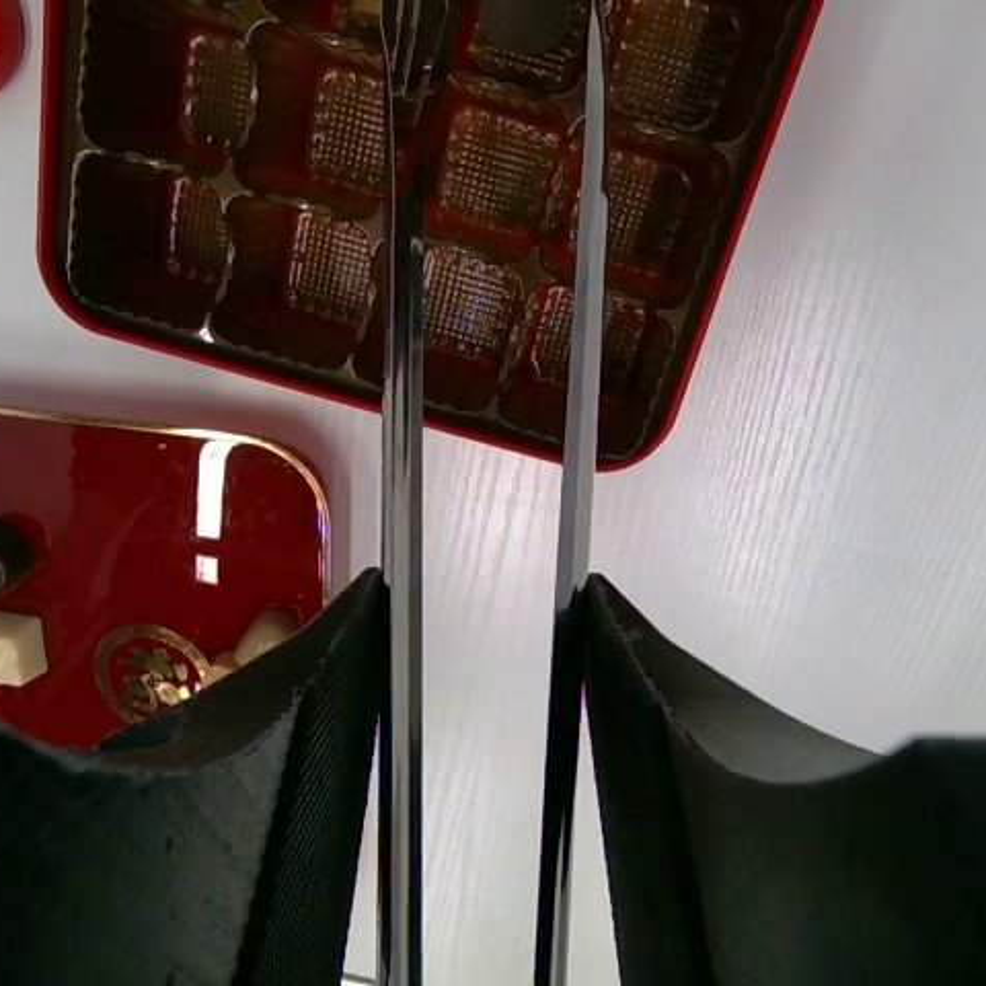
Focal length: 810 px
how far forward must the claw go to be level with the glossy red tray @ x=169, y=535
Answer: 0.104 meters
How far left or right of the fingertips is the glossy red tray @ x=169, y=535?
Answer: left: 0.125 meters
